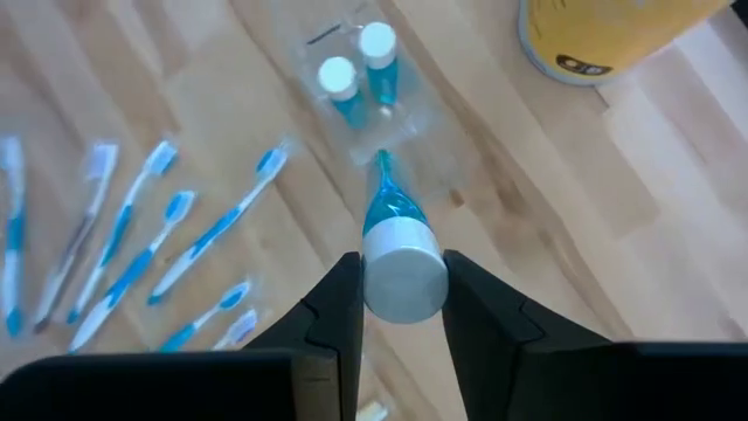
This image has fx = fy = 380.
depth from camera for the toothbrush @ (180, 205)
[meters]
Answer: 0.334 m
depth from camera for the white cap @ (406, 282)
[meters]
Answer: 0.095 m
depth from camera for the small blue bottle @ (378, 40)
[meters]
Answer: 0.234 m
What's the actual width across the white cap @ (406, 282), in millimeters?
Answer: 20 mm
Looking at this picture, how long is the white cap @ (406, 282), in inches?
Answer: 1.2 in
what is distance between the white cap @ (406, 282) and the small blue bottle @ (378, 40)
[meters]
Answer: 0.185 m
